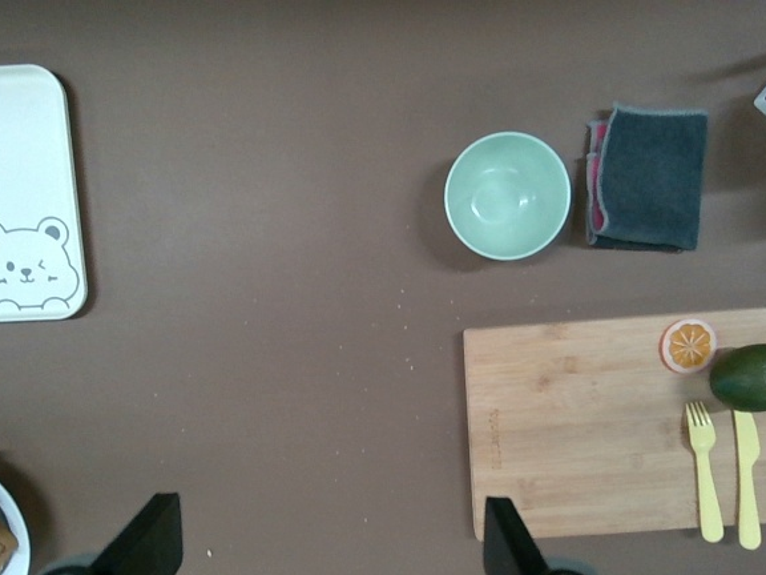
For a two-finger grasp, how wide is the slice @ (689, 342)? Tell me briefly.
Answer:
Maybe 58 millimeters.
